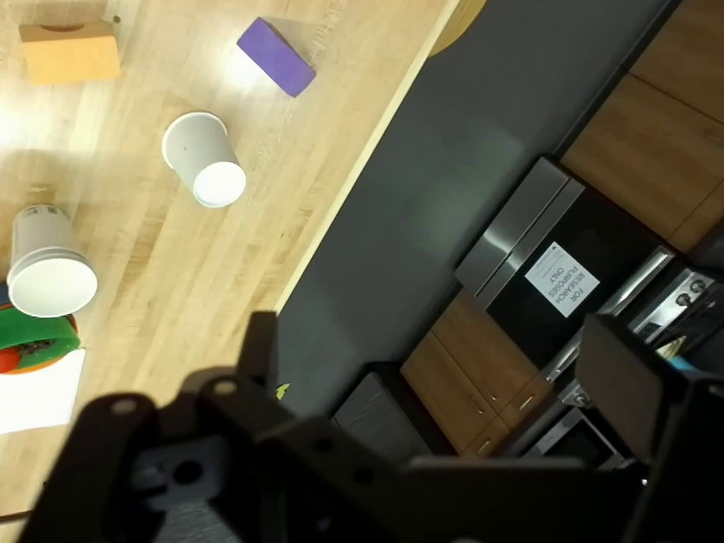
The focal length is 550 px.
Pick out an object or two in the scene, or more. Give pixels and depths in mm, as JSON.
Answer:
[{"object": "white cup", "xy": [200, 155], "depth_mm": 567}]

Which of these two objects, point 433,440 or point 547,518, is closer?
point 547,518

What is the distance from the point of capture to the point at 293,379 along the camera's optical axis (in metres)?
2.821

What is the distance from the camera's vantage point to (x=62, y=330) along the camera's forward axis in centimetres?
62.9

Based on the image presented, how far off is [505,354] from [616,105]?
116.6cm

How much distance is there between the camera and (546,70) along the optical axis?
2269 mm

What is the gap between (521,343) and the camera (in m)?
2.442

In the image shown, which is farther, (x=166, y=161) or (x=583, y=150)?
(x=583, y=150)

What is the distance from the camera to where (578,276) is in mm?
2292

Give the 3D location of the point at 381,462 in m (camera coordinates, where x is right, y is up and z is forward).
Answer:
(0.003, -0.030, 0.087)

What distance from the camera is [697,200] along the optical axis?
6.966ft

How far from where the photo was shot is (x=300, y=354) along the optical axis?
270.5 centimetres

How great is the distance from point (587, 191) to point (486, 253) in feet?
1.749

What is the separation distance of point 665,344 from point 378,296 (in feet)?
3.941

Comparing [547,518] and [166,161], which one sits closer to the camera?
[547,518]

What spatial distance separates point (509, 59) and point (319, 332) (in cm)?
143.4

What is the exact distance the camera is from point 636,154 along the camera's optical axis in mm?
2320

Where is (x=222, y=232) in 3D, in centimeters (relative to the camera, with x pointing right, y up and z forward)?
(-19.2, 5.3, 74.5)
